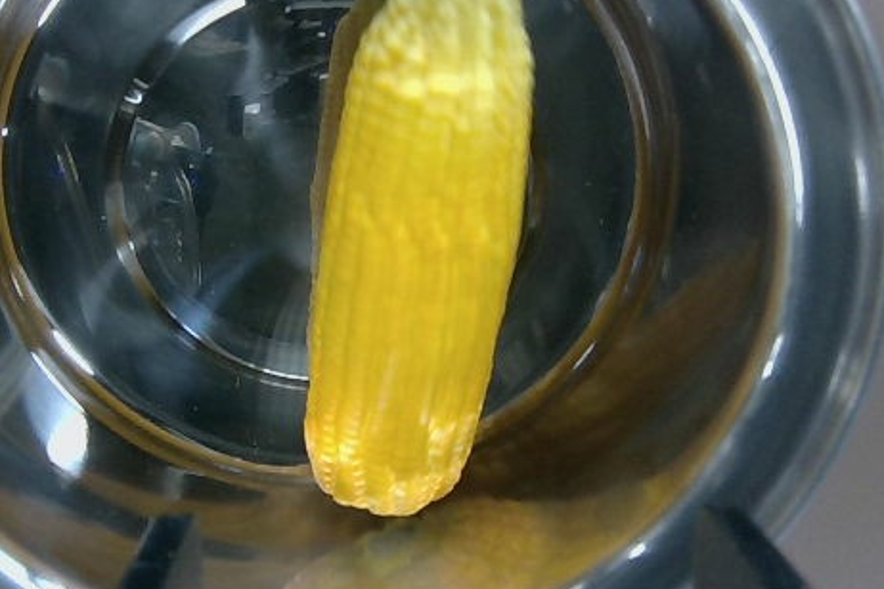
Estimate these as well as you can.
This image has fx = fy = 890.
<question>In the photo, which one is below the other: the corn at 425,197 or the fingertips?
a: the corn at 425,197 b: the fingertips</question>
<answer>b</answer>
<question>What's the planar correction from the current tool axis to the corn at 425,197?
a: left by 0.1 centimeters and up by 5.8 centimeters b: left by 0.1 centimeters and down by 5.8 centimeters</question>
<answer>a</answer>
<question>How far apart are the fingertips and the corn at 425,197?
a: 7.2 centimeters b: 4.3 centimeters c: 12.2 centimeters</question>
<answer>a</answer>
